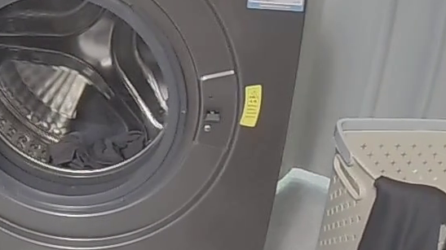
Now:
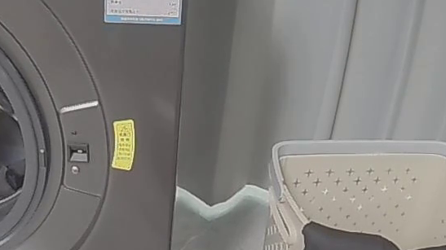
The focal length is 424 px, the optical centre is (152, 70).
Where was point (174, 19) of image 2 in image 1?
[298, 7]
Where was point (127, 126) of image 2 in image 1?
[256, 90]
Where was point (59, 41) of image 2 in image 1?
[208, 22]
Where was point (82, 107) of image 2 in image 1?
[220, 75]
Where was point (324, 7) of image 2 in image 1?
[368, 5]
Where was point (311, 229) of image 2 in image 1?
[381, 181]
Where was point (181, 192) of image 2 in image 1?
hidden
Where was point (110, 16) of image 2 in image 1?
[252, 3]
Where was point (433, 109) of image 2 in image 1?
out of view
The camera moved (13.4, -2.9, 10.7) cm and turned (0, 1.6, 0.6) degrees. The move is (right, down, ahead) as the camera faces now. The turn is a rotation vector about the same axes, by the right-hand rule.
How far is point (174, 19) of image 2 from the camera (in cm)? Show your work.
In image 1: (298, 7)
Lens distortion: too large to triangulate
Estimated depth ≈ 36.6 cm
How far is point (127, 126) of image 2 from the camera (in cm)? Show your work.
In image 1: (256, 90)
Lens distortion: small
Corrected for the turn = (256, 90) rotated by (0, -1.6, -0.6) degrees = (244, 89)
Disparity in x = 244 − 127 = 117 px
Pixels from centre = 244 − 152 = 92 px
Depth = (focal length × move right − pixels from centre × move ahead) ÷ disparity = (424 × 13.4 − 92 × 10.7) ÷ 117 = (5681.6 − 984.4) ÷ 117 = 4697.2 ÷ 117 = 40.1 cm
